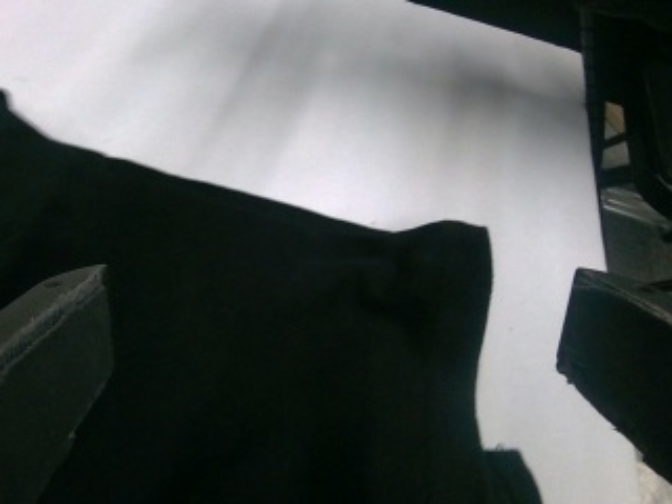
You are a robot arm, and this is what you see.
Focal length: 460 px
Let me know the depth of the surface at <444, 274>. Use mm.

It's roughly 210 millimetres from the lens.

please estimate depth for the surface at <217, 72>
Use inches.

Roughly 10.0 inches from the viewpoint.

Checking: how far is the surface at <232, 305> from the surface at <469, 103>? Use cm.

Somewhere around 20.0 centimetres.

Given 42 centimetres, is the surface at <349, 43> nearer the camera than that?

Yes

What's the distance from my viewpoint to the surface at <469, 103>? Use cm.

Its depth is about 28.8 centimetres.

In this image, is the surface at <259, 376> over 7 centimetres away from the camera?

Yes

